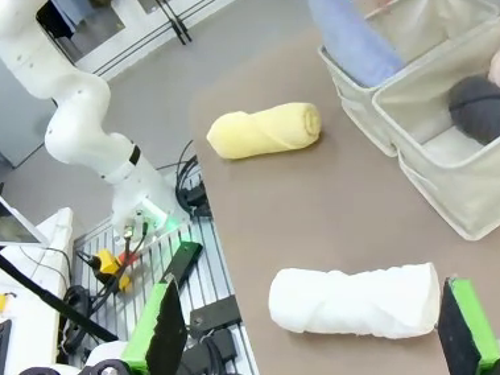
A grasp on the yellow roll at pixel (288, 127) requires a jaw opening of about 0.078 metres.
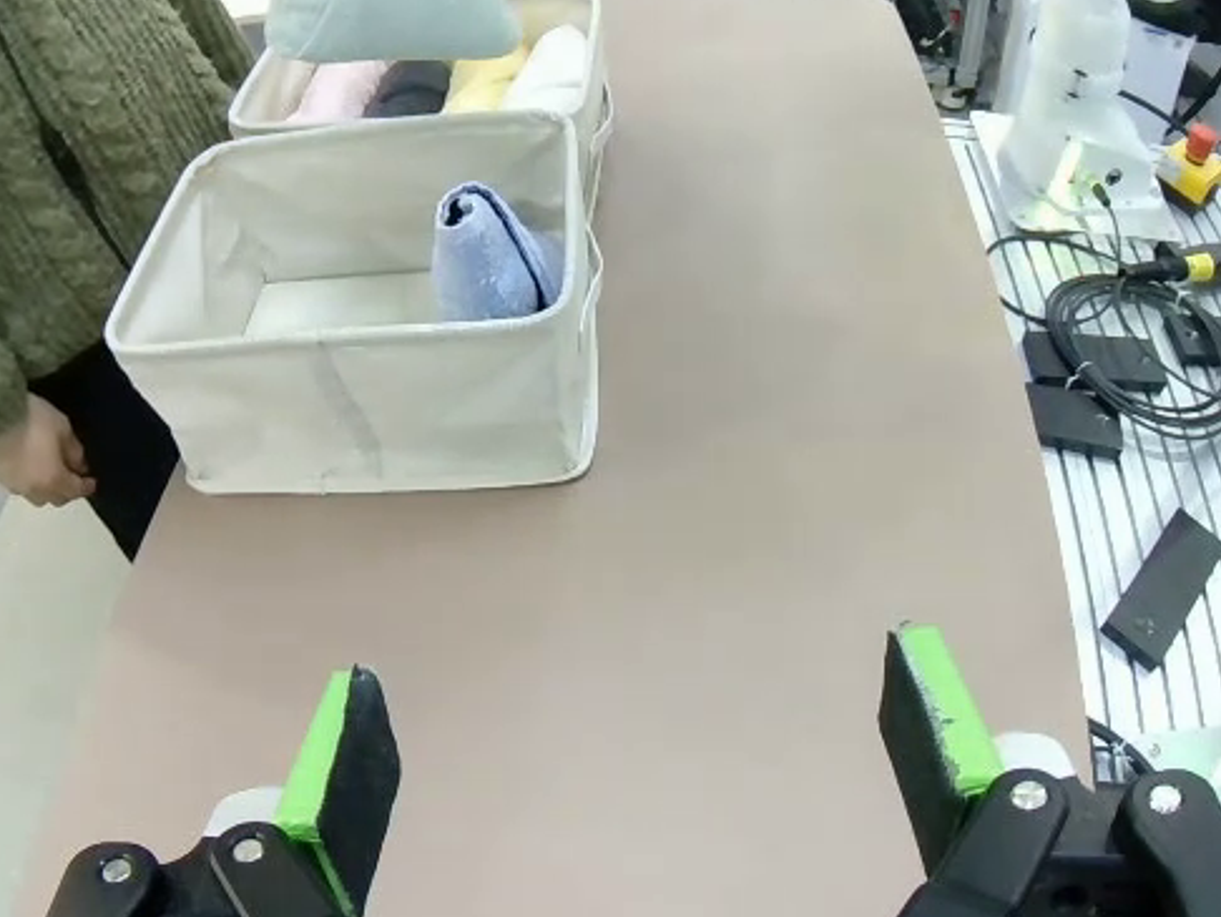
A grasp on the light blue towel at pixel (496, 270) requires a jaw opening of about 0.066 metres.
